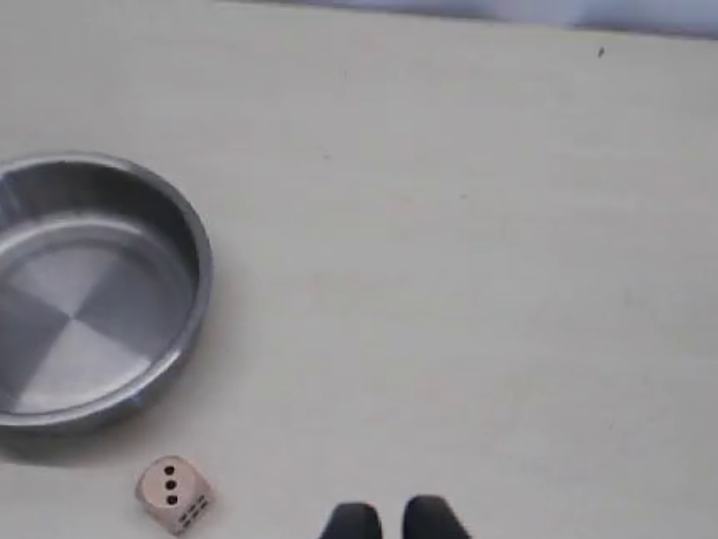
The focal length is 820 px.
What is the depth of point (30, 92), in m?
0.578
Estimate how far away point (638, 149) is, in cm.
56.2
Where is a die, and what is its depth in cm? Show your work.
Location: (171, 489)
Opposite edges: (148, 467), (198, 517)
Size in the image = √((198 - 148)² + (517 - 467)²) = 71 px
Real size ≈ 3.7 cm
Distance = focal length · real size / size in the image = 820 · 3.7 / 71 = 42.7 cm
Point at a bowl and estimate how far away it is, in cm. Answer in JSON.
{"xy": [49, 285], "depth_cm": 50.8}
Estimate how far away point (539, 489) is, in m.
0.451
